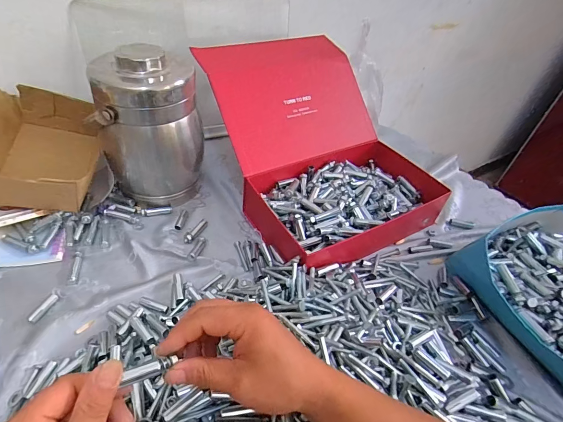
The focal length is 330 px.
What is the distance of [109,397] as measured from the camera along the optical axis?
228mm

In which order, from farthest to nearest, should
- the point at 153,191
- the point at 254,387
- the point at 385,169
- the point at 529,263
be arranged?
the point at 385,169, the point at 153,191, the point at 529,263, the point at 254,387

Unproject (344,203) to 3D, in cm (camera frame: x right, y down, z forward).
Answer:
(9.8, -1.3, 52.8)

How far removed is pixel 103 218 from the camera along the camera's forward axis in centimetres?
51.5

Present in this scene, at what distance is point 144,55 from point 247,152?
0.202m

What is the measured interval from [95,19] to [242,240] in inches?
17.45

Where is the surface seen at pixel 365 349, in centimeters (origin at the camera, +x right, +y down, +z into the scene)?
(9.2, 15.3, 36.9)

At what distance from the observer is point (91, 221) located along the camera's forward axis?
50.8cm

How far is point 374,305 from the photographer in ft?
1.394

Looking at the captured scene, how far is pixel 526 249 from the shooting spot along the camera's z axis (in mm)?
492

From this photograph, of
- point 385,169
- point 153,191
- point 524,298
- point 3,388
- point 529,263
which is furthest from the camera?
point 385,169

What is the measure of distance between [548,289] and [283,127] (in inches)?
17.15

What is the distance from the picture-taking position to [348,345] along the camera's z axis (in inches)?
14.73

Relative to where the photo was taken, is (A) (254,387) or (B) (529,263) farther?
(B) (529,263)

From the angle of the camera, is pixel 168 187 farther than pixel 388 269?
Yes

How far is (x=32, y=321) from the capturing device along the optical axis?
39.2 centimetres

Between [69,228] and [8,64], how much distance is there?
28.8cm

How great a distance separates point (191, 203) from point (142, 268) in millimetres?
154

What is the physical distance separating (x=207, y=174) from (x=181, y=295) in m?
0.284

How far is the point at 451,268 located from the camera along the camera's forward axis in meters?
0.542

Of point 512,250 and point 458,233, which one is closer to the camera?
point 512,250

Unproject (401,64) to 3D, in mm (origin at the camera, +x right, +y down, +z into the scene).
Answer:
(394, -487, 1113)

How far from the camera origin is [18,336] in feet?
1.248
